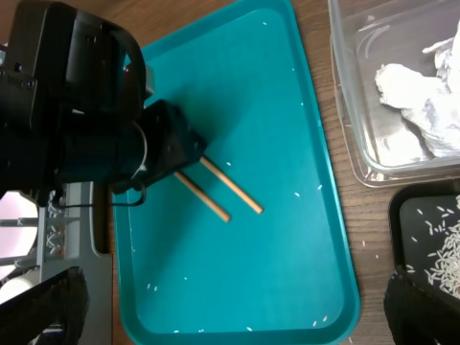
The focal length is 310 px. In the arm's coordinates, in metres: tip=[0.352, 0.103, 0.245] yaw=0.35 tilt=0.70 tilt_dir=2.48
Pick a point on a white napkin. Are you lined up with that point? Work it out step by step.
White napkin: at (455, 102)
Where the gripper would land if lowered straight down: (335, 238)
Gap right in the image ≈ 0.106 m
Gap up in the image ≈ 0.118 m
Image right, in the arm's axes = (cos(yaw), sin(yaw)) = (cos(0.35), sin(0.35)) = (0.939, 0.343)
Image up, in the arm's axes = (-sin(yaw), cos(yaw)) = (-0.343, 0.939)
Move = gap right * image right + gap up * image up = 0.106 * (0.939, 0.343) + 0.118 * (-0.343, 0.939) = (0.059, 0.147) m
Goal = tip + move = (0.352, 0.103) + (0.059, 0.147) = (0.411, 0.250) m
Length of the move = sqrt(0.059^2 + 0.147^2) = 0.158 m
Lined up (within 0.02 m)? 0.158 >= 0.02, so no
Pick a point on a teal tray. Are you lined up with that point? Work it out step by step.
Teal tray: at (253, 273)
Where the gripper would land if lowered straight down: (335, 238)
Gap right in the image ≈ -0.092 m
Gap up in the image ≈ -0.041 m
Image right, in the arm's axes = (cos(yaw), sin(yaw)) = (cos(0.35), sin(0.35)) = (0.939, 0.343)
Image up, in the arm's axes = (-sin(yaw), cos(yaw)) = (-0.343, 0.939)
Move = gap right * image right + gap up * image up = -0.092 * (0.939, 0.343) + (-0.041) * (-0.343, 0.939) = (-0.072, -0.070) m
Goal = tip + move = (0.352, 0.103) + (-0.072, -0.070) = (0.280, 0.033) m
Length of the move = sqrt((-0.072)^2 + (-0.070)^2) = 0.100 m
Lined up (within 0.02 m)? 0.100 >= 0.02, so no
